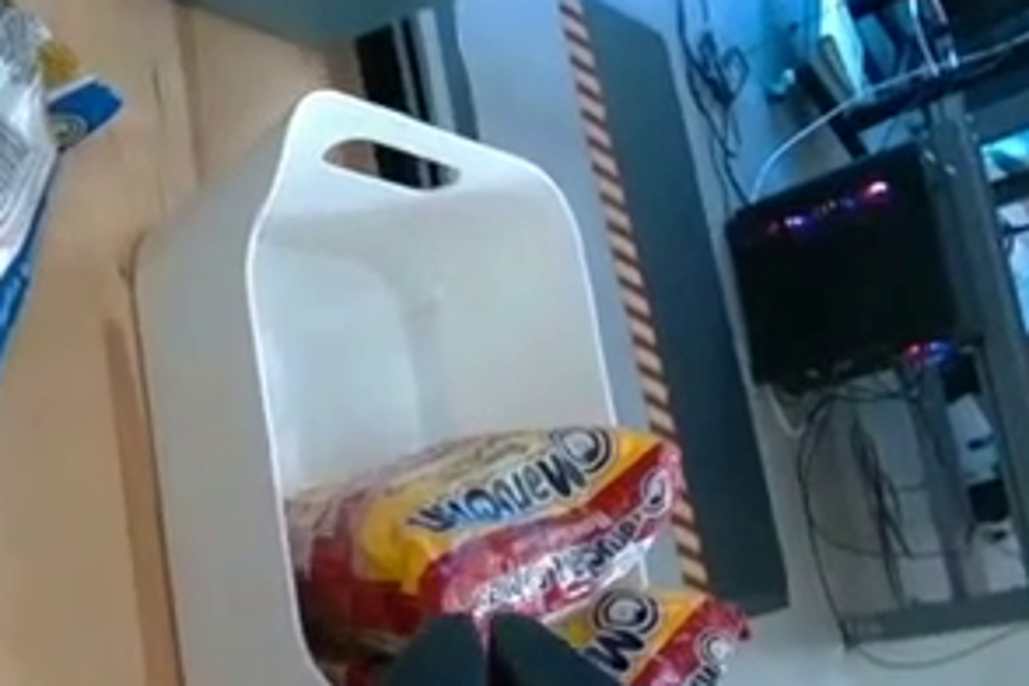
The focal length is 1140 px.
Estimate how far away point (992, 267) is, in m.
2.638
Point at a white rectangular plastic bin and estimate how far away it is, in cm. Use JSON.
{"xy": [362, 306], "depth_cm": 41.8}
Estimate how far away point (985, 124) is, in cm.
311.7
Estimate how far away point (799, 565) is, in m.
2.787
